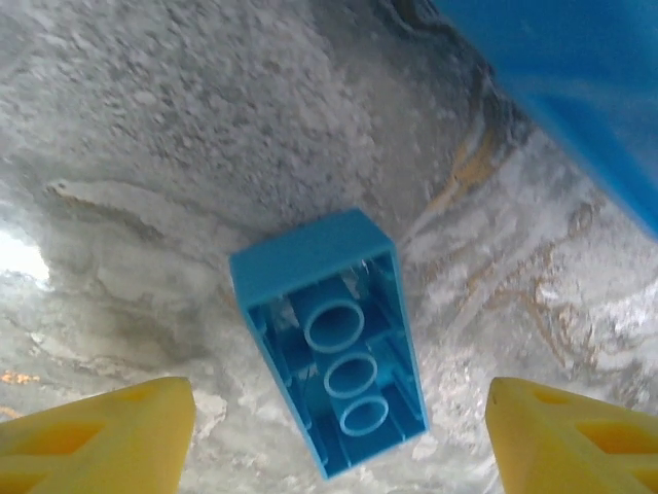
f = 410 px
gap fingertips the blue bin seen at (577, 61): 8 centimetres
